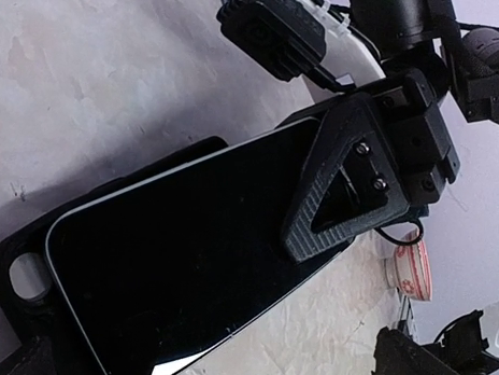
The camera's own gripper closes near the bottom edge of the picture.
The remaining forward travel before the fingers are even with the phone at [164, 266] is 4.0 centimetres.
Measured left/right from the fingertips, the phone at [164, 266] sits 1.7 centimetres left.
